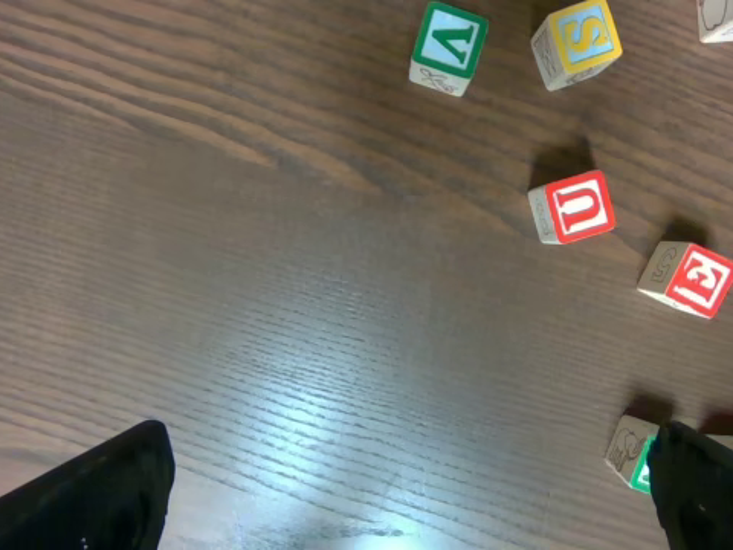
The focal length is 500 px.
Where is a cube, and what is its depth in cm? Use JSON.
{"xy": [455, 29], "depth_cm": 23.2}
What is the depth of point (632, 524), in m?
0.29
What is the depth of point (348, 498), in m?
0.28
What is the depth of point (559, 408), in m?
0.28
